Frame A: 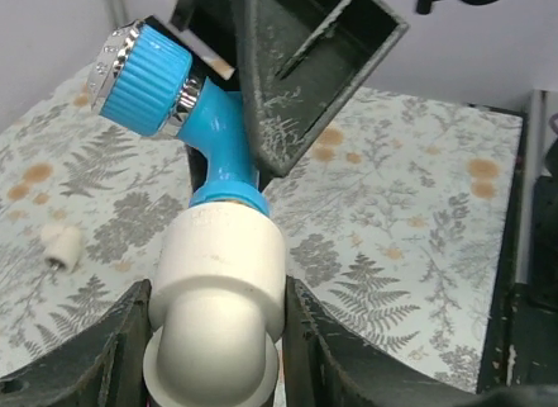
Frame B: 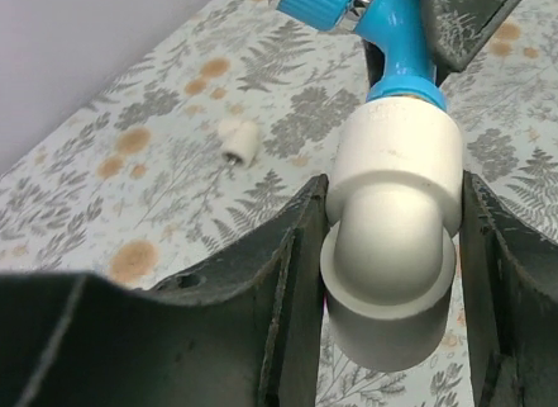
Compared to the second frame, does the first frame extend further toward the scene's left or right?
right
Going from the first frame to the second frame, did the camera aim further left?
yes
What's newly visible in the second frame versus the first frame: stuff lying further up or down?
down
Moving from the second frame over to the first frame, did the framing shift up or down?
up
